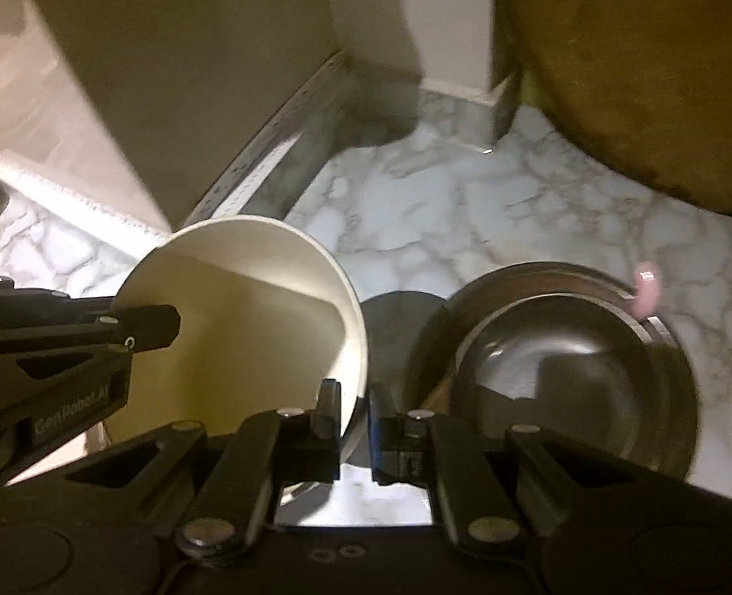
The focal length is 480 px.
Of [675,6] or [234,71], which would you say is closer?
[675,6]

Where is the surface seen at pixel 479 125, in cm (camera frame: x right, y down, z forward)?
(10.1, -15.1, 40.4)

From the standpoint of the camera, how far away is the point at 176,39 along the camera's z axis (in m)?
0.25

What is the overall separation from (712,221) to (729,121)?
11.2cm

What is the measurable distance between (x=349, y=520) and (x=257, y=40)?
1.109ft

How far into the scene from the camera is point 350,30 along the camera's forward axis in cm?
38.9

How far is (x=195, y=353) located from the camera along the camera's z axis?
193 millimetres

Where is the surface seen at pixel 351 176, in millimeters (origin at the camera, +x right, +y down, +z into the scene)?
(-13, -108, 426)

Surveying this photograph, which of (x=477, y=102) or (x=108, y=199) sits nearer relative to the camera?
(x=108, y=199)

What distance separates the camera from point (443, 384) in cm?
25.3

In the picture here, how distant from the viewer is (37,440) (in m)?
0.09

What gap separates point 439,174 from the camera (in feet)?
1.37

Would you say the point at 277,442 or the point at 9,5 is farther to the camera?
the point at 9,5

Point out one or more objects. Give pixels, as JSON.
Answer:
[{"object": "metal bowl", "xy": [578, 375]}]

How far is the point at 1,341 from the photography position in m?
0.11

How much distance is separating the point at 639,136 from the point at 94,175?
16.67 inches

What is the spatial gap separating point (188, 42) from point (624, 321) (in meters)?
0.31

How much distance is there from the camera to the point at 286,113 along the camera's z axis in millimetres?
379
